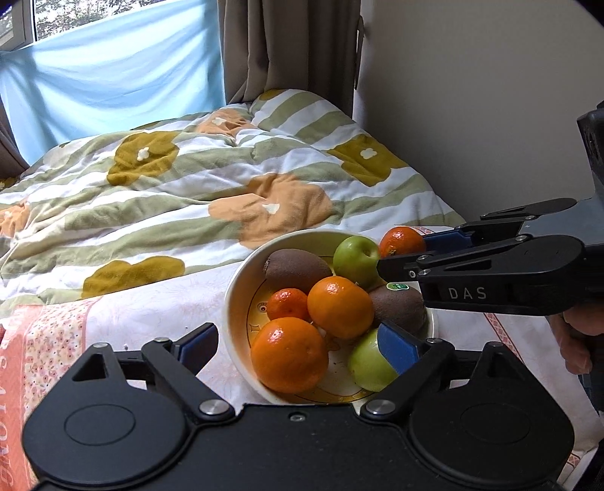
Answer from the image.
Is the orange at pixel (290, 360) narrow enough for gripper fingers that max out at 40 mm?

no

Is the green apple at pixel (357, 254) down or up from the orange at pixel (290, 360) as it appears in the image?

up

Which way, left or right, should the bowl at pixel (248, 292) be dragged across the image to reach the green apple?

right

